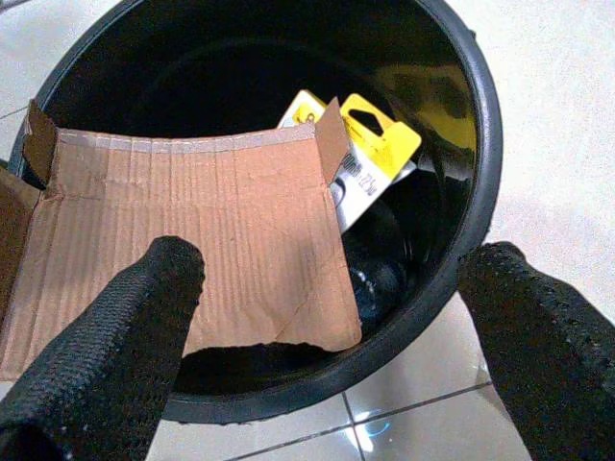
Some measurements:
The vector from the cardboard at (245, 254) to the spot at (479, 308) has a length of 0.17 m.
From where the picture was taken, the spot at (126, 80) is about 0.26 m away.
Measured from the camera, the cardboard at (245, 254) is 0.24 m away.
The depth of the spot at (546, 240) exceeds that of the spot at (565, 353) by 0.34 m.
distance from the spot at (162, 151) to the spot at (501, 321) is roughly 0.25 m
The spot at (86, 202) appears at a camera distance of 0.24 m.
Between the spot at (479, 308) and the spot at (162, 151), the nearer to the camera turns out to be the spot at (479, 308).
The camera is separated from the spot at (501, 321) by 0.09 m.
